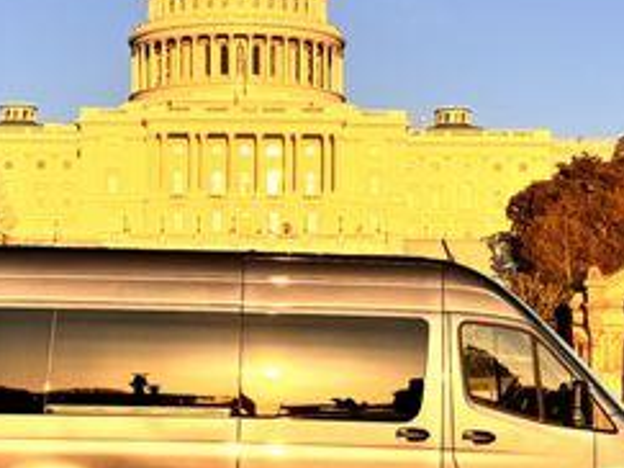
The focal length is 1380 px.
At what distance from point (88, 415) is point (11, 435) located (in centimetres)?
60

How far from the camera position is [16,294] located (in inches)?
431

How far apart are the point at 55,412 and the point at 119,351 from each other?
0.68 metres

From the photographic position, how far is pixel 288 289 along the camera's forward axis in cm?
1107

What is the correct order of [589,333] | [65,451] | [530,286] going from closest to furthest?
[65,451] → [589,333] → [530,286]

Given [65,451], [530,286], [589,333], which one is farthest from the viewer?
[530,286]

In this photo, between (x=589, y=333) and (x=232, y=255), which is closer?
(x=232, y=255)

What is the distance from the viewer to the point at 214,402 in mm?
10865

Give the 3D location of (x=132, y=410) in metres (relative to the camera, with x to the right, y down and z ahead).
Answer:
(-1.40, 1.37, 10.82)

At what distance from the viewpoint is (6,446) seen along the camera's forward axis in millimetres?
10716

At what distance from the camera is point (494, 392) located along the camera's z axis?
11241 millimetres

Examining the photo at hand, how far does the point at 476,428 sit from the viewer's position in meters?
10.9

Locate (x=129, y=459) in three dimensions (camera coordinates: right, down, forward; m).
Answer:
(-1.40, 1.73, 10.73)

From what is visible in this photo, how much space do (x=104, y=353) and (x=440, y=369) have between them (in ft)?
8.69

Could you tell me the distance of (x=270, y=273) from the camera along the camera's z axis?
11.1 m

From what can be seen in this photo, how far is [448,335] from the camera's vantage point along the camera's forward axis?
36.2 ft

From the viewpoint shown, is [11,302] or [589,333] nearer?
[11,302]

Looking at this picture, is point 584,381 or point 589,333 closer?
point 584,381

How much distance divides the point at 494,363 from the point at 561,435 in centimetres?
78

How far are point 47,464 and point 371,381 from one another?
8.45 ft

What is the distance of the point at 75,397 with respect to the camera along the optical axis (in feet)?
35.6

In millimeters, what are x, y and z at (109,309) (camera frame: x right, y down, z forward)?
(-1595, 595, 10932)

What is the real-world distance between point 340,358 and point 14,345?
2561 mm
